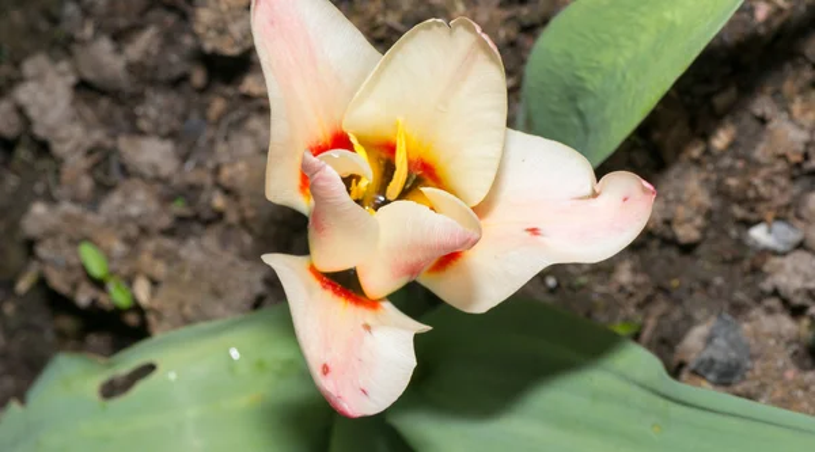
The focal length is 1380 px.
The longest measurement of the gray stone located at (723,353) is around 0.02 m.
The pink-tinged petal located at (541,223) has a width of 0.03 m.
The direct distance between the yellow stamen located at (398,163) and the pink-tinged petal located at (541,223) works out to 0.03 m.
Seen from the camera, the yellow stamen located at (398,163) lies at a depth of 0.28 m.
Along the camera's viewing axis, the gray stone located at (723,353) is 0.37 m out.
In camera coordinates, the pink-tinged petal located at (541,223) has a depth of 0.27 m.
